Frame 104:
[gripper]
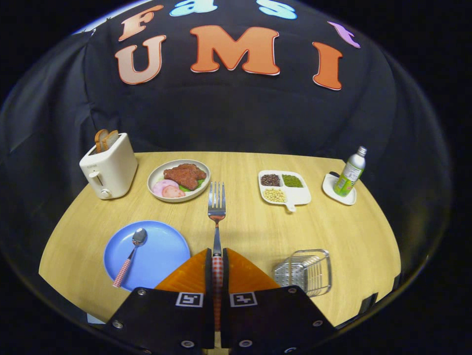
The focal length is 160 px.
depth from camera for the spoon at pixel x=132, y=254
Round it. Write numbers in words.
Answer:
Twenty-five centimetres.
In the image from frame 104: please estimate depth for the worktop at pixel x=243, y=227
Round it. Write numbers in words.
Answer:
Thirty-six centimetres.
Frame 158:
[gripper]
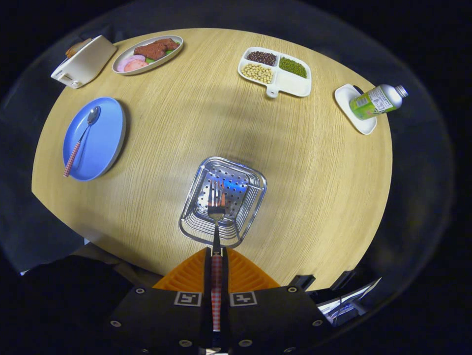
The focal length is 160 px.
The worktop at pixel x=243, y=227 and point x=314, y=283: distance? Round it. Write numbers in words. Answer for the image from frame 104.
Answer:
Twenty-three centimetres.
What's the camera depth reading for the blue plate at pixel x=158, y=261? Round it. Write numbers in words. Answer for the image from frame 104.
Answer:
Twenty-six centimetres.
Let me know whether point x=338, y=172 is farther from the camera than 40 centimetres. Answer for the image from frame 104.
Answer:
Yes.
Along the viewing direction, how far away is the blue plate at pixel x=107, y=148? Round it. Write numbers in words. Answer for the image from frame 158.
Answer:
Twenty-four centimetres.
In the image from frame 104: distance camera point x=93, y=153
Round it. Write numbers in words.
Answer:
Thirty-five centimetres.
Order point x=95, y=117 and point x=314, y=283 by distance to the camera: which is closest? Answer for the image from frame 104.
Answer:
Point x=314, y=283.
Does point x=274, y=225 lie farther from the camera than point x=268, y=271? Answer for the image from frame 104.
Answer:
Yes.
